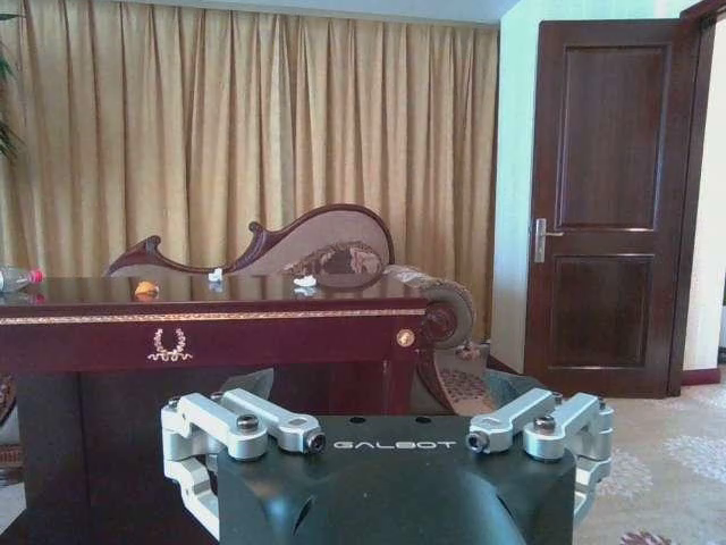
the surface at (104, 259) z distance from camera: 294 cm
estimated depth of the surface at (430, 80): 317 cm
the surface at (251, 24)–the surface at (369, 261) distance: 183 cm
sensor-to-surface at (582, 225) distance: 238 cm
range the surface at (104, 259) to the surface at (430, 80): 257 cm
